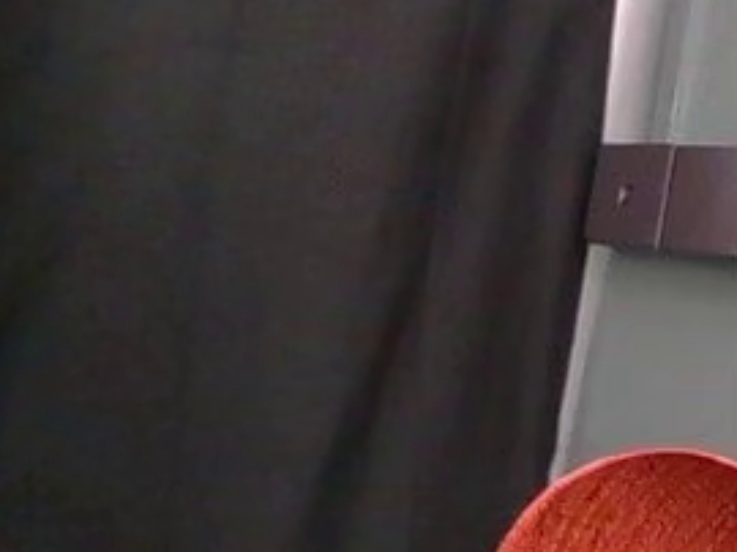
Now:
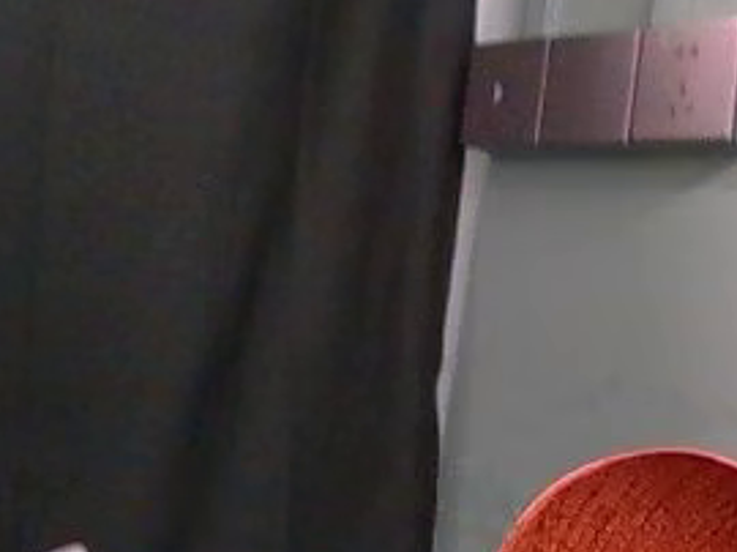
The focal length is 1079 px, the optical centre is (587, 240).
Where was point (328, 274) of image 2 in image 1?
[454, 359]
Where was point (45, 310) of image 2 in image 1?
[197, 387]
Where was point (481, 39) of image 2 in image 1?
[609, 139]
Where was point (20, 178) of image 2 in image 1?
[181, 268]
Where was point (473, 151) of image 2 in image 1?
[595, 248]
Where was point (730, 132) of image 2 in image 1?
out of view
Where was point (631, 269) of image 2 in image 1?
out of view
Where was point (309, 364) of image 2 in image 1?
[432, 444]
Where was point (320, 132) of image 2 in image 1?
[453, 224]
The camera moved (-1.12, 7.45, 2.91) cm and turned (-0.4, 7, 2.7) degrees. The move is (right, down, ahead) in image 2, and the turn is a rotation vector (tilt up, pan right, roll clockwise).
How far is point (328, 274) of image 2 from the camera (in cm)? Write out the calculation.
Same point in image 1: (454, 359)
Lens distortion: small
Corrected for the turn = (454, 359) rotated by (0.4, -7, -2.7) degrees = (323, 363)
Shift in y = 363 - 274 = 89 px
Pixels from centre = 363 - 240 = 123 px
Depth = (focal length * move down - pixels from centre * move ahead) / shift = (1079 * 7.45 - 123 * 2.91) / 89 = (8038.55 - 357.93) / 89 = 7680.62 / 89 = 86.3 cm
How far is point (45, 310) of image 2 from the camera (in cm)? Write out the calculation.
Same point in image 1: (197, 387)
Lens distortion: small
Corrected for the turn = (197, 387) rotated by (0.4, -7, -2.7) degrees = (49, 409)
Shift in y = 409 - 310 = 99 px
Pixels from centre = 409 - 240 = 169 px
Depth = (focal length * move down - pixels from centre * move ahead) / shift = (1079 * 7.45 - 169 * 2.91) / 99 = (8038.55 - 491.79) / 99 = 7546.76 / 99 = 76.2 cm
